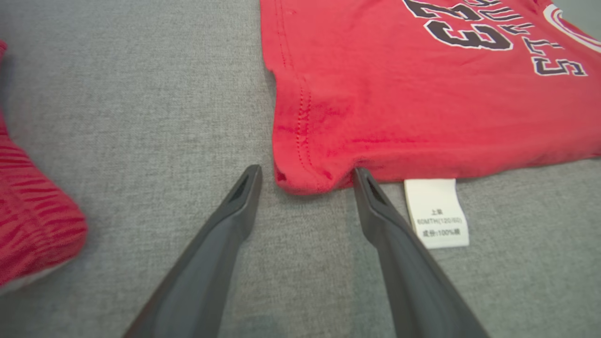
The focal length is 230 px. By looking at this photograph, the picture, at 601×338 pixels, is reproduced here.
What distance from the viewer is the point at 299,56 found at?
145mm

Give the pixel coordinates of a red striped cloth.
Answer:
[32, 230]

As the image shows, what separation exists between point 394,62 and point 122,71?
0.168 m

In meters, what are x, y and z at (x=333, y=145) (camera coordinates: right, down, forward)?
(0.017, -0.009, 0.113)

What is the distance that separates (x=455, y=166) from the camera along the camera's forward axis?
0.359ft

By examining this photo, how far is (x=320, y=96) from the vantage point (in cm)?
12.0

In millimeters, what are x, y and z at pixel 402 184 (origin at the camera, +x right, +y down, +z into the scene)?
(49, 10, 109)

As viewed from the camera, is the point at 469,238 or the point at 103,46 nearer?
the point at 469,238

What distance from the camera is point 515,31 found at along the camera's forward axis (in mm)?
208

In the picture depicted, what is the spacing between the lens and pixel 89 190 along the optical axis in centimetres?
9.1

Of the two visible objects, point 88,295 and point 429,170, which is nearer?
point 88,295

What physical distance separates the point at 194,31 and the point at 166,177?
4.37 inches

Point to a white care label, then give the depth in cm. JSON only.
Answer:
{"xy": [438, 211], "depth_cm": 10.2}

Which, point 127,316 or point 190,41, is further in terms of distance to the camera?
point 190,41

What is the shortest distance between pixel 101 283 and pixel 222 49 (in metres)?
0.135

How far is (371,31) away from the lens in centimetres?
17.5

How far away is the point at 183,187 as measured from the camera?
96mm

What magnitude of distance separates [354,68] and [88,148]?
149mm

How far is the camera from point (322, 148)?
111mm
